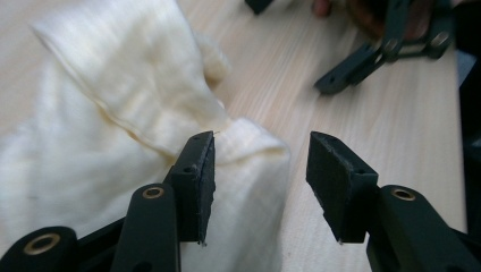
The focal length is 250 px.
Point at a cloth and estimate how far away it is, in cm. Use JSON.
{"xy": [127, 101], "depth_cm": 13.5}
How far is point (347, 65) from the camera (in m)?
0.149
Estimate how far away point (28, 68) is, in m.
0.152
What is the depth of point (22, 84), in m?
0.146
